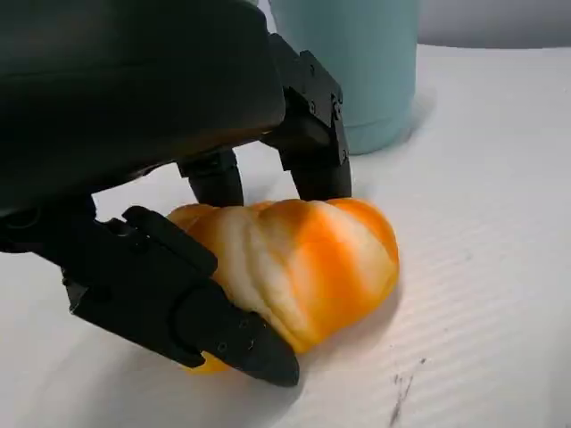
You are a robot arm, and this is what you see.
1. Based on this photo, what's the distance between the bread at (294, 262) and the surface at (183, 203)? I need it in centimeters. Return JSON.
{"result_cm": 12.6}
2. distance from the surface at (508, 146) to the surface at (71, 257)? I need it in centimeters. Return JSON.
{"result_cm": 20.8}
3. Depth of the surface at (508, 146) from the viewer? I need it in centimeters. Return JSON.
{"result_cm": 19.0}
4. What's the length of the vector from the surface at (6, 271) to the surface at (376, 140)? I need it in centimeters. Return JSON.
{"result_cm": 22.7}
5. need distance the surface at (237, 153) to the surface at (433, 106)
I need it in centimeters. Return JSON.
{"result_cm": 13.4}
